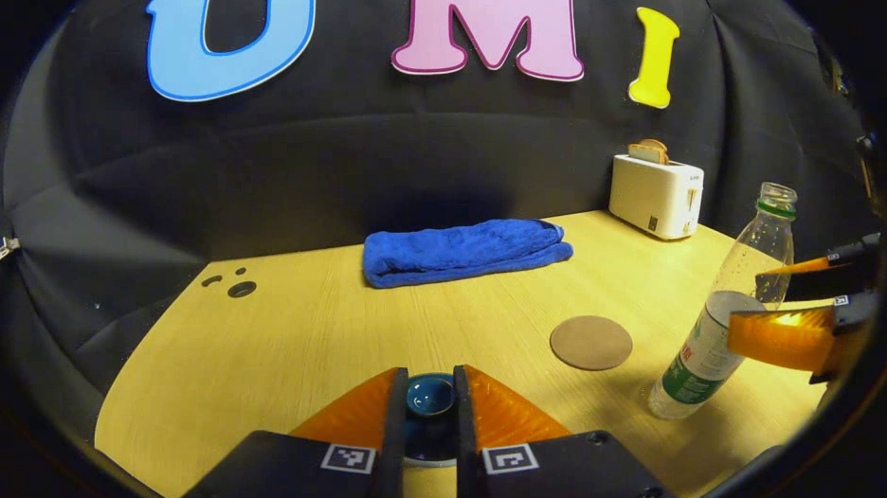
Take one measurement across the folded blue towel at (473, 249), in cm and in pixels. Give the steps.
Real size ≈ 34.4 cm
Opposite edges: (362, 262), (563, 240)
Size in the image = √((563 − 362)² + (262 − 240)²) = 202 px
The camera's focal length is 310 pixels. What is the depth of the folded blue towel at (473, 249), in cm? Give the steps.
Distance from the camera = focal length × real size ÷ size in the image = 310 × 34.4 ÷ 202 = 52.8 cm
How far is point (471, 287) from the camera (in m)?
0.450
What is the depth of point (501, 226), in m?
0.591
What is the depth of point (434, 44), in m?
0.396
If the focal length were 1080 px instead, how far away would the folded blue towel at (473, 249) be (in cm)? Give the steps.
Distance from the camera = focal length × real size ÷ size in the image = 1080 × 34.4 ÷ 202 = 183.9 cm
